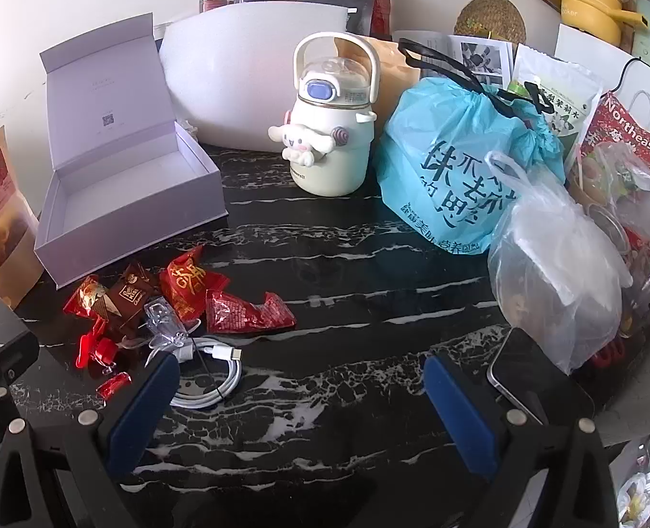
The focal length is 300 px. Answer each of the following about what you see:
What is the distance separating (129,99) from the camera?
1.144 feet

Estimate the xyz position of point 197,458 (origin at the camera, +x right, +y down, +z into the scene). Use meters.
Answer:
(-0.082, 0.131, 0.153)

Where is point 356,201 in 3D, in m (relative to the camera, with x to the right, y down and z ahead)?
(0.040, -0.078, 0.363)

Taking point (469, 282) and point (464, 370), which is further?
point (469, 282)

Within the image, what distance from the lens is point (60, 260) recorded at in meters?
0.210

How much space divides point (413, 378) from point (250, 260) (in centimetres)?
18.3

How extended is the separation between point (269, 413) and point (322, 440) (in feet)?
0.135

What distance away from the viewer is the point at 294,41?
32.7 centimetres

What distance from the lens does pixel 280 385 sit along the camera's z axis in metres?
0.199

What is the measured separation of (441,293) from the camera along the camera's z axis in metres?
0.272

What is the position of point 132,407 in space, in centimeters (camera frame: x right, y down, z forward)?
(-5.6, 4.3, 6.5)

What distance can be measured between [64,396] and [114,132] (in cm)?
38.9

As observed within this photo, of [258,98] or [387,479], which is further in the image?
[258,98]

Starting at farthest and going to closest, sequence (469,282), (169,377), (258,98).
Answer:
(258,98) → (469,282) → (169,377)

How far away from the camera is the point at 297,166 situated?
0.330 meters

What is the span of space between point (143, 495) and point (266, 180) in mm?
375

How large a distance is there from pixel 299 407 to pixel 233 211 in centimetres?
23.2

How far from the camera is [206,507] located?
0.424 feet

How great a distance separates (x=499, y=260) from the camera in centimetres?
25.5

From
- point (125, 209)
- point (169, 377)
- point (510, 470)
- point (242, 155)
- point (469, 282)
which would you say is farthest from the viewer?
point (242, 155)

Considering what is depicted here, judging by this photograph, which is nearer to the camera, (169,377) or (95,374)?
(169,377)

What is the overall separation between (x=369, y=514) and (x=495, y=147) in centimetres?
30.1

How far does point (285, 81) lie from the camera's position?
14.18 inches
